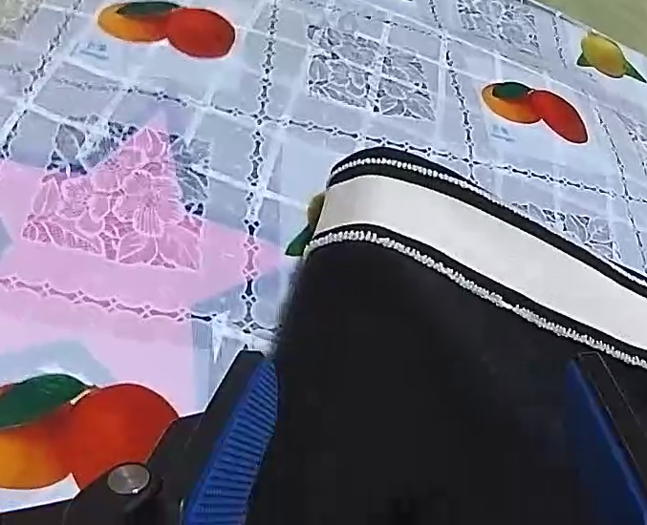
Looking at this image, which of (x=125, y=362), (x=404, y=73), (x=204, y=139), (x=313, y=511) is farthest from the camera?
(x=404, y=73)

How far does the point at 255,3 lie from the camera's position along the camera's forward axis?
1.165ft

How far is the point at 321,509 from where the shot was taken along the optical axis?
0.561 ft

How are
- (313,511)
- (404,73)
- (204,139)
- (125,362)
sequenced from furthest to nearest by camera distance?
(404,73)
(204,139)
(125,362)
(313,511)

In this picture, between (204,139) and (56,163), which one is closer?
(56,163)

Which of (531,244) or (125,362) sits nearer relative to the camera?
(125,362)

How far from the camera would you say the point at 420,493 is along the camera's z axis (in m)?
0.18

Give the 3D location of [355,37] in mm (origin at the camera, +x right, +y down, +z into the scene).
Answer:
(19, -147, 366)

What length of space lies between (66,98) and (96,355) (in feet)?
0.45

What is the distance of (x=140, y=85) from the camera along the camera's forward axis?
0.29 metres

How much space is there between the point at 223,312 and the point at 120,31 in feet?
0.60

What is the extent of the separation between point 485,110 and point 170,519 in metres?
0.34

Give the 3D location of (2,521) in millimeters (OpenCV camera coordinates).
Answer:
(-52, 41, 77)

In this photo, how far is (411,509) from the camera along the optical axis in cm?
17.3

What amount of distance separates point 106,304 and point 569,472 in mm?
180

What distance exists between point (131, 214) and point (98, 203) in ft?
0.05

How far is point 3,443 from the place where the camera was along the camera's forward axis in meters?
0.17

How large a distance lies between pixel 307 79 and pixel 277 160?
0.224 feet

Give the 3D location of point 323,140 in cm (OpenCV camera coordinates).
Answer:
(-0.1, -6.3, 30.4)

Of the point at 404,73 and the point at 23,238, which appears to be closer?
the point at 23,238

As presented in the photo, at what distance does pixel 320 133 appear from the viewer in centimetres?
30.6

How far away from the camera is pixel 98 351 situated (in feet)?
0.67

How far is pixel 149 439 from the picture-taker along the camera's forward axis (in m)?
0.19
